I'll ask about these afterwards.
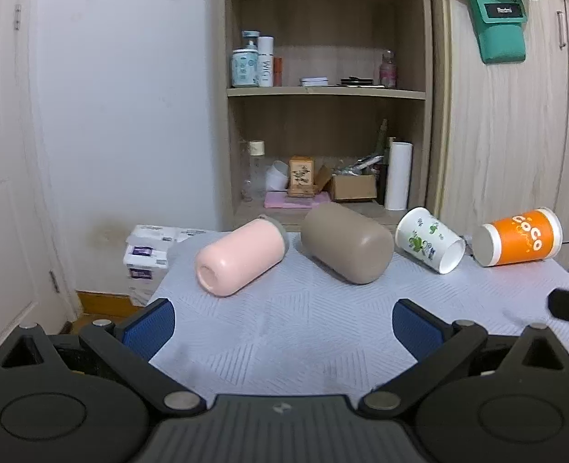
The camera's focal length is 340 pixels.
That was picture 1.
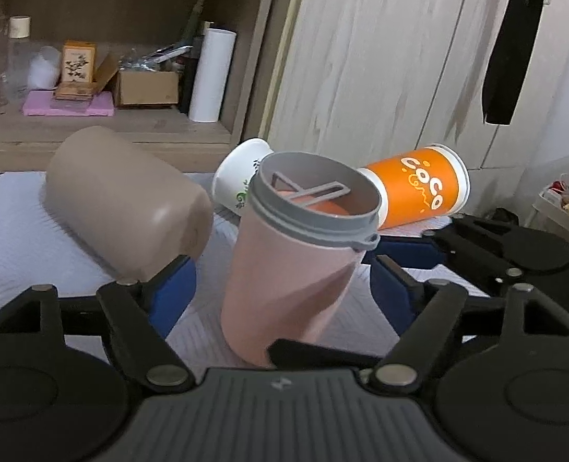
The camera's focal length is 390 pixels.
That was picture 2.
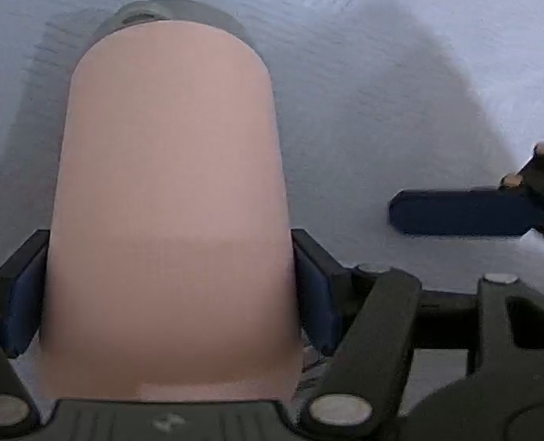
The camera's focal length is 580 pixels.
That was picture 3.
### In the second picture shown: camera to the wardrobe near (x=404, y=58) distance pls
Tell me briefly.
It's 0.693 m away.

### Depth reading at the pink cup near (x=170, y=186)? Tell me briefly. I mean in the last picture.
Estimated at 0.124 m.

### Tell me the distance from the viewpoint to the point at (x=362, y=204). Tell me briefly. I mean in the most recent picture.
Somewhere near 0.230 m.

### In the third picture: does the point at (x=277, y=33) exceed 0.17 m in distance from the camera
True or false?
true

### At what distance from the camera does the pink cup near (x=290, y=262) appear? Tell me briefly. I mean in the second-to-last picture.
Depth: 0.166 m.

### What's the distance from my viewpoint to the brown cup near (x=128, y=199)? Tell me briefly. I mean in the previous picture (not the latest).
The brown cup near (x=128, y=199) sits about 0.214 m away.

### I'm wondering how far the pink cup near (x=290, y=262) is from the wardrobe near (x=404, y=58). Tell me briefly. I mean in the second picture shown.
About 0.676 m apart.

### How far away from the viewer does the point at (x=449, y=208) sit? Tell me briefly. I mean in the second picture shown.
Somewhere near 0.405 m.

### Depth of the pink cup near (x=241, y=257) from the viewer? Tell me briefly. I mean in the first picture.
I'd say 0.384 m.

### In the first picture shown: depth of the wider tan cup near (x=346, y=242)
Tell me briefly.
Maybe 0.387 m.

